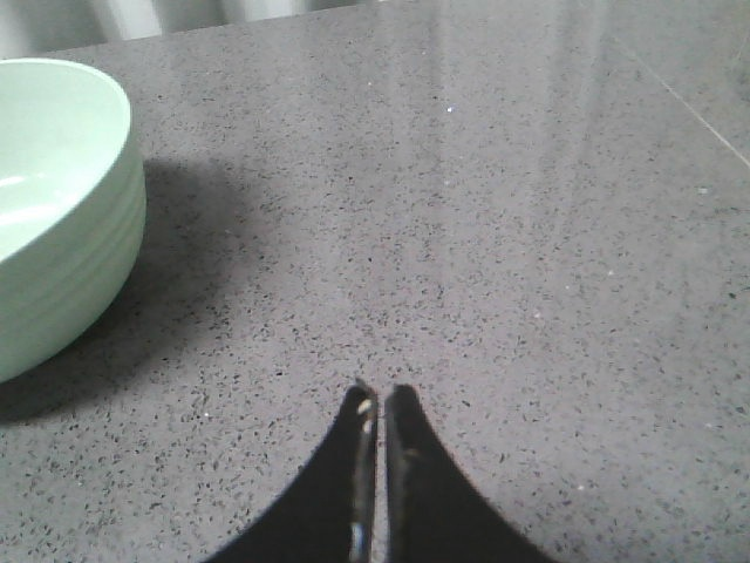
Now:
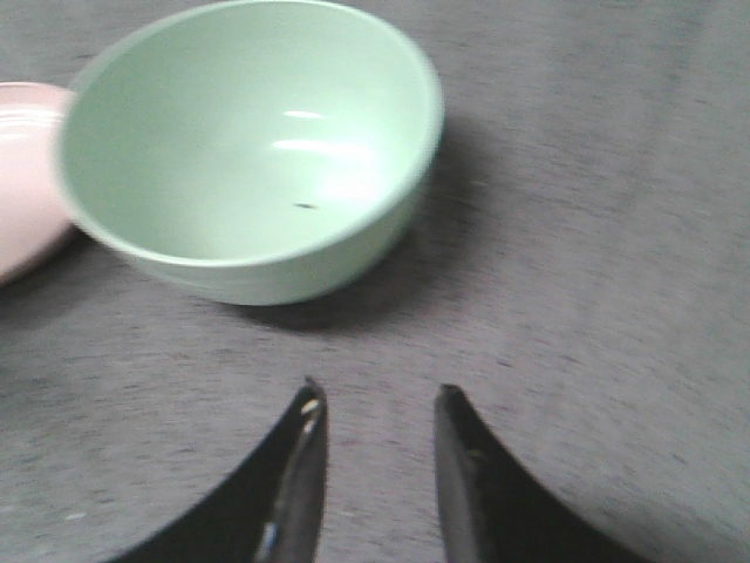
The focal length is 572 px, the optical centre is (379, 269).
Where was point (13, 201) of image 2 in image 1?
out of view
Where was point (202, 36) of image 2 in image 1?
out of view
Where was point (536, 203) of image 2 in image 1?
[296, 215]
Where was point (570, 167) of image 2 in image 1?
[325, 175]
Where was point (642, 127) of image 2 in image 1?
[386, 127]
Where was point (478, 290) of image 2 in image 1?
[245, 310]
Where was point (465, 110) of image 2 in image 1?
[217, 153]
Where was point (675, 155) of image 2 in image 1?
[419, 142]
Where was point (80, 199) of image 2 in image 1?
out of view
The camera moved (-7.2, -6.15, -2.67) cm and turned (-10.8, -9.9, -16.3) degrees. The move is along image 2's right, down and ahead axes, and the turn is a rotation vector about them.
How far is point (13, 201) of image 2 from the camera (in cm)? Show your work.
Same point in image 1: out of view, so can't triangulate
Depth by eye ≈ 39.8 cm
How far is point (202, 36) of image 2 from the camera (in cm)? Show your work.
Same point in image 1: out of view, so can't triangulate
Depth by eye ≈ 34.8 cm
